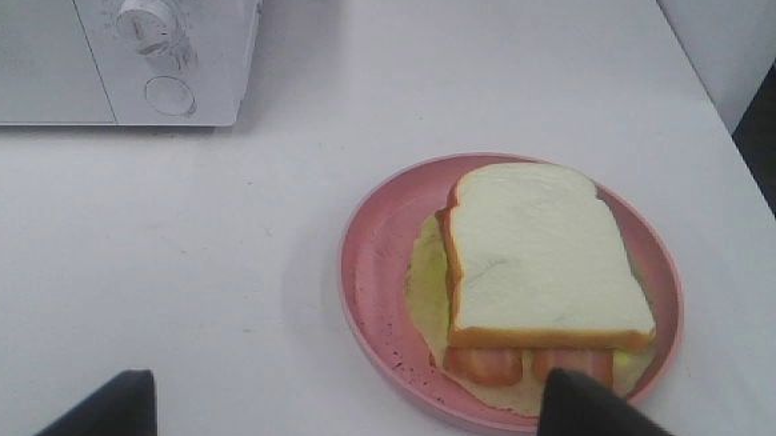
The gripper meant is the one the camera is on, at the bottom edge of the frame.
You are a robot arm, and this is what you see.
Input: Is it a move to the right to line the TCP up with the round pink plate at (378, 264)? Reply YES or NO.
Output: YES.
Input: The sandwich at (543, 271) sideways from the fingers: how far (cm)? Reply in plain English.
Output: Looks like 11.6 cm right.
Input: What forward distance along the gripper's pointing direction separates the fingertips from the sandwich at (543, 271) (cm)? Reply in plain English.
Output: 24.9 cm from the fingertips.
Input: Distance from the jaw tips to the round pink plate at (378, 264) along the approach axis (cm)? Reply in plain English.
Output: Approximately 31.0 cm.
